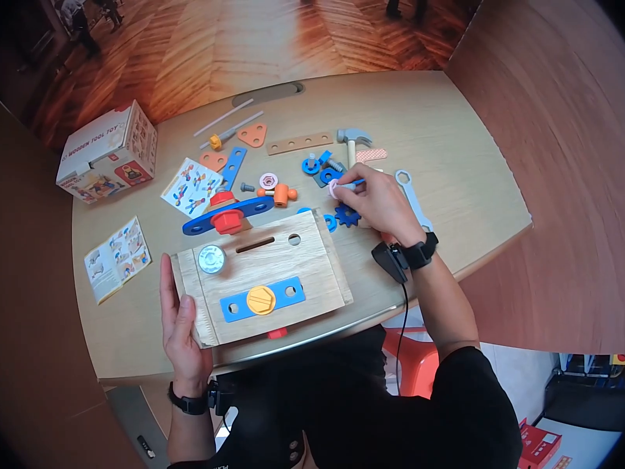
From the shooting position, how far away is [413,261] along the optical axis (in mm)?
324

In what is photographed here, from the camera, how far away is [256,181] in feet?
1.42

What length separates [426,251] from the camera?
30.4 cm

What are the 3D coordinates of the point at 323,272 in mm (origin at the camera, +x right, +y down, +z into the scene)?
(13, 45, 285)

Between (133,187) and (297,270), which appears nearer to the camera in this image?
(297,270)

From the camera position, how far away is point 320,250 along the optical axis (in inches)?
11.42

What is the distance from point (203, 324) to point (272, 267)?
0.370ft

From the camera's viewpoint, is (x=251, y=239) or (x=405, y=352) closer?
(x=251, y=239)

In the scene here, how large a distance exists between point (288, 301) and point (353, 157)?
31.2 cm

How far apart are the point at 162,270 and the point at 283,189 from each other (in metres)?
0.25

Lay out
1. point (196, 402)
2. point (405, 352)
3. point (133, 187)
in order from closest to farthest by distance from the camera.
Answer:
1. point (196, 402)
2. point (133, 187)
3. point (405, 352)

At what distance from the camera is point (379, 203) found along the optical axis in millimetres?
321

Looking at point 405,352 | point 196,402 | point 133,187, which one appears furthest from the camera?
point 405,352

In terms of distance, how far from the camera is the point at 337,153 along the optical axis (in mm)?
467

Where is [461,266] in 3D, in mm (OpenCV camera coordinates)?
(314, 68, 430)

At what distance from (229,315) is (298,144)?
0.35 metres

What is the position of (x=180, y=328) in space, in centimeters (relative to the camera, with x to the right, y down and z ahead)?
(-15.1, 10.8, 23.1)

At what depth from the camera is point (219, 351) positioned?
355 millimetres

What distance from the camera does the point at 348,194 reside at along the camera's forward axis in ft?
1.17

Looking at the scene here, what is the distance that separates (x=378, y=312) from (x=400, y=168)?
0.956 feet

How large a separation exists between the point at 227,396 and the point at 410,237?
34.1 cm

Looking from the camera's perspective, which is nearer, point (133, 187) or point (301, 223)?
point (301, 223)

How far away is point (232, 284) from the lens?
0.27 metres
